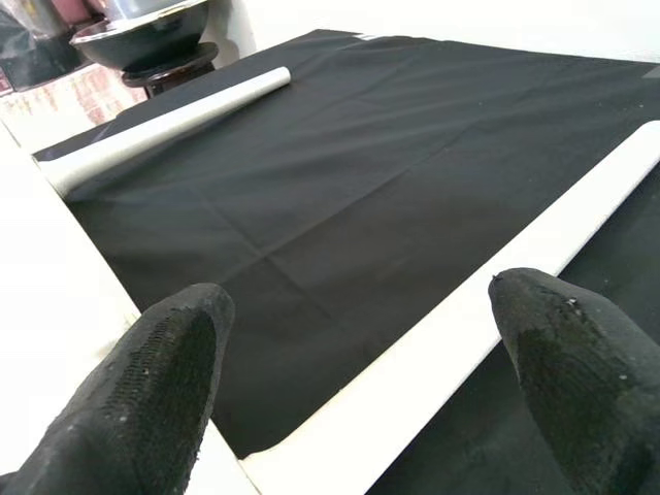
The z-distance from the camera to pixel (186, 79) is 41.9 inches.
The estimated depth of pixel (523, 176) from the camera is 13.7 inches.
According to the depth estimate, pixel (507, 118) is 16.8 inches from the camera.
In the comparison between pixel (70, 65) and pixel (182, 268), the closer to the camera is pixel (182, 268).
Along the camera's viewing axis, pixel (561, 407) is 2.8 inches out.
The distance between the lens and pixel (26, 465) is 2.1 inches.
